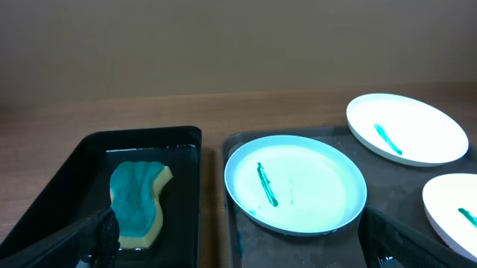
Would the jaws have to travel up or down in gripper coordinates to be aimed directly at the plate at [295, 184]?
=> down
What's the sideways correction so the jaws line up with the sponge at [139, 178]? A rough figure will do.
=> 13 centimeters left
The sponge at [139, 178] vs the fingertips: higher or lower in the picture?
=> higher
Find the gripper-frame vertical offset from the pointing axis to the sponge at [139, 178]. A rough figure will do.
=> 12 centimeters down
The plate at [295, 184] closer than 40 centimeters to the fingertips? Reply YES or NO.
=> YES
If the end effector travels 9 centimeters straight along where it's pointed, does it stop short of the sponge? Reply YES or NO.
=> YES
